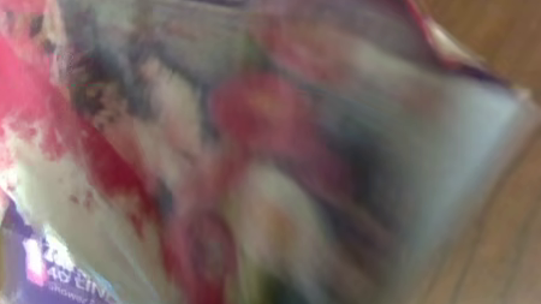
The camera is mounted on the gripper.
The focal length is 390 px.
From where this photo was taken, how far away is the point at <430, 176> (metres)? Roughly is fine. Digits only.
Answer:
0.20
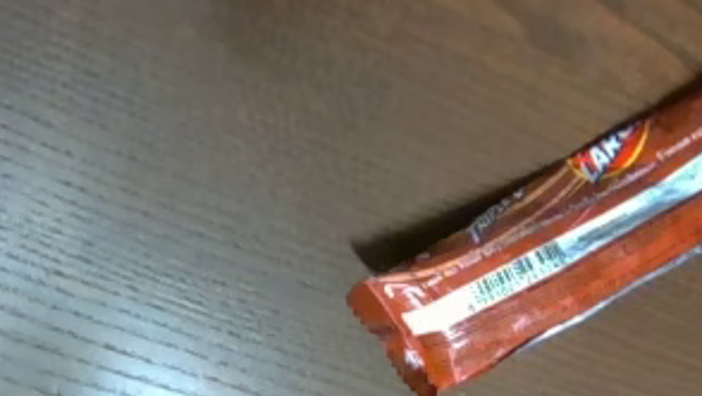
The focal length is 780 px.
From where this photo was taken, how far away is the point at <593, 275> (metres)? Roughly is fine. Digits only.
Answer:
0.24
